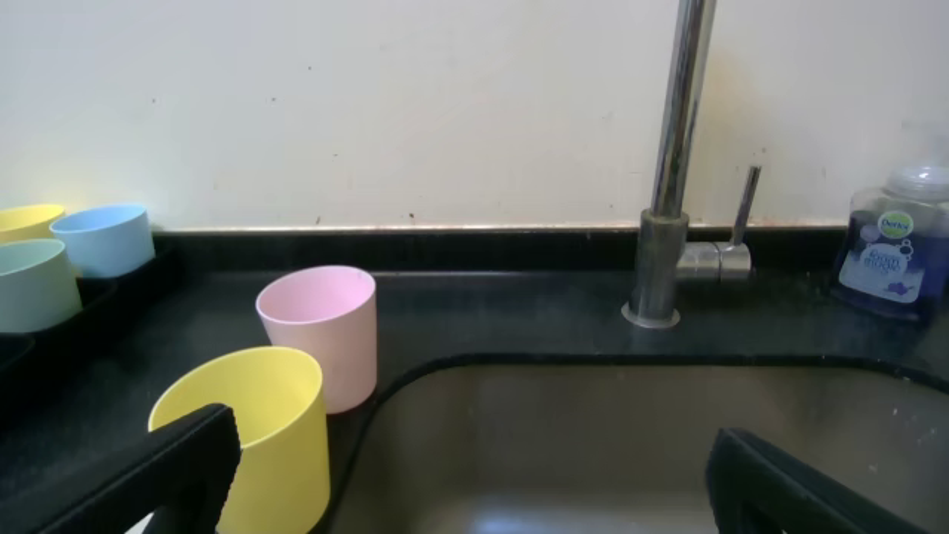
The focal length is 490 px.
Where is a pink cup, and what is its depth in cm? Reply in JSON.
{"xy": [315, 303], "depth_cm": 35.6}
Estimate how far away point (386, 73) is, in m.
0.47
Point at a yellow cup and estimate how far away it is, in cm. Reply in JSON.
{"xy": [264, 378], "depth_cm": 27.2}
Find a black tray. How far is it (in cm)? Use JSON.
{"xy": [45, 355], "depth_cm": 35.7}
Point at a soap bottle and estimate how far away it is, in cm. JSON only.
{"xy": [891, 269], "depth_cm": 42.5}
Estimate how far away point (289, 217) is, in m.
0.53
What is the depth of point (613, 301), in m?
0.45
